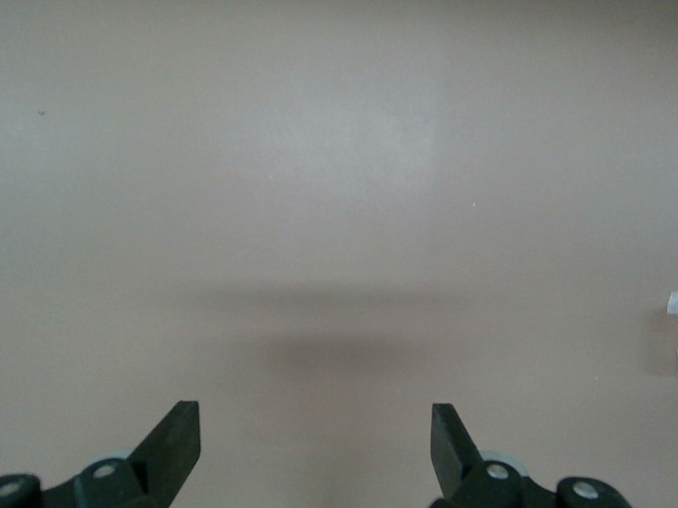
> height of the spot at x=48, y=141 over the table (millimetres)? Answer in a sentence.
It's 0 millimetres up.
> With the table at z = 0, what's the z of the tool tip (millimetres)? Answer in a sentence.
The drop is 404 millimetres.
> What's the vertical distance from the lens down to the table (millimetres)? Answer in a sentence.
The camera is at 558 millimetres.
